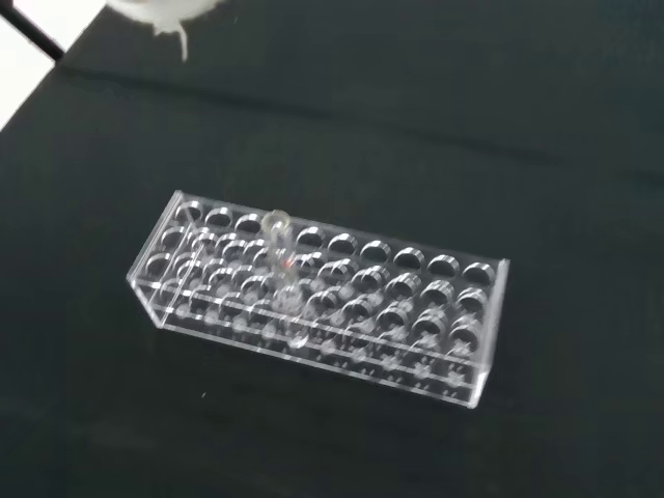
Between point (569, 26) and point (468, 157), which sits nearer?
point (468, 157)

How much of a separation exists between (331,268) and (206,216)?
4.00 inches

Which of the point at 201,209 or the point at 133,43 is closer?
the point at 201,209

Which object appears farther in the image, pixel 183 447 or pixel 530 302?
pixel 530 302

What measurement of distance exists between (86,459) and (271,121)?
342 mm

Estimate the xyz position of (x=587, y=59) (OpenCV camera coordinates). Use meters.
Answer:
(0.257, -0.194, 0.650)

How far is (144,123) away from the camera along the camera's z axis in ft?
2.05

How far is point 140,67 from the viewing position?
2.212 ft

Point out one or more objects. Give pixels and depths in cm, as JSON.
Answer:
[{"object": "rack", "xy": [414, 307], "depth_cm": 45.3}, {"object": "tube", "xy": [277, 255], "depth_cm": 38.2}]

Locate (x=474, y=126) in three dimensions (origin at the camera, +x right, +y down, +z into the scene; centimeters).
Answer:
(13.3, -11.8, 60.5)

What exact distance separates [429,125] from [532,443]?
310 millimetres

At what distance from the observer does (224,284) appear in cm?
48.0

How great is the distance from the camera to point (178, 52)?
68.6cm

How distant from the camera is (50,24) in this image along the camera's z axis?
0.72m

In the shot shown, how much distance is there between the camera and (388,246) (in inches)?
18.14

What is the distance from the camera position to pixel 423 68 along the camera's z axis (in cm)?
65.5

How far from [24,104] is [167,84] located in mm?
144

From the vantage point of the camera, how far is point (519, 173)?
569mm
